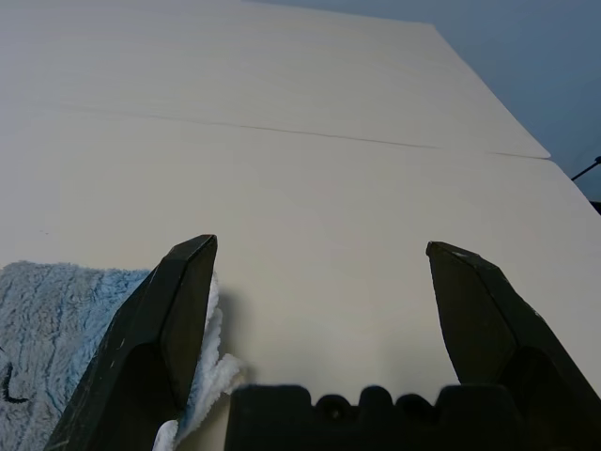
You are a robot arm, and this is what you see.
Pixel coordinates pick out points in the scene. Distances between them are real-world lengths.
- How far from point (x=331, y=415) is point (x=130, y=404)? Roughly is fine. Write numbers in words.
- thirty-six millimetres
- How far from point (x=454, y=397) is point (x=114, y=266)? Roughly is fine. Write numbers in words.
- two hundred ten millimetres
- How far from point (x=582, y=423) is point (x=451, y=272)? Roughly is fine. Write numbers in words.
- forty-seven millimetres
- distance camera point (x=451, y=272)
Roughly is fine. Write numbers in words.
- one hundred six millimetres
